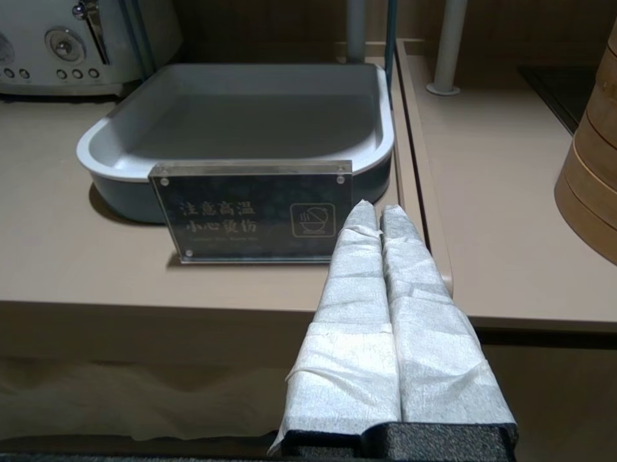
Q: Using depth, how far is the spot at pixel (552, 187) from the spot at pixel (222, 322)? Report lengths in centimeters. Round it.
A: 22 cm
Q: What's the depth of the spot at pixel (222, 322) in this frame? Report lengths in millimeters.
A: 202 mm
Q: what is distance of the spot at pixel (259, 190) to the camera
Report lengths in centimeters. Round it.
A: 19 cm
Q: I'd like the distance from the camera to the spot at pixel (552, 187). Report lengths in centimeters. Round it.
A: 25 cm
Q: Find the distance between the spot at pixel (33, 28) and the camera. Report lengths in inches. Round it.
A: 14 in
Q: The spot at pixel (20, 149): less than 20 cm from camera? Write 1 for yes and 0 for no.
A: 0
